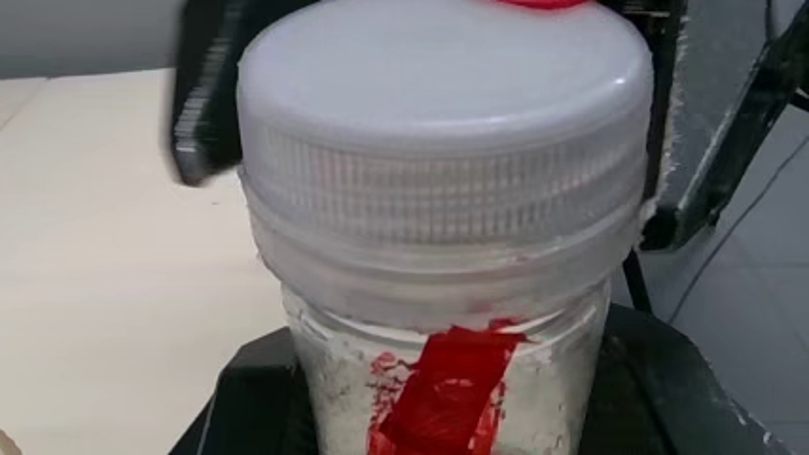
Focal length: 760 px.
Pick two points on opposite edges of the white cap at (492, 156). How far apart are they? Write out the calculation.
Physical size ≈ 3.3 cm
Edge pixels: (245, 156), (645, 156)
Size in pixels = 645 - 245 = 400 px
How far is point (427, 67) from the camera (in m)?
0.062
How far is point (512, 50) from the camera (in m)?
0.064
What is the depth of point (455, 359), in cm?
6.5
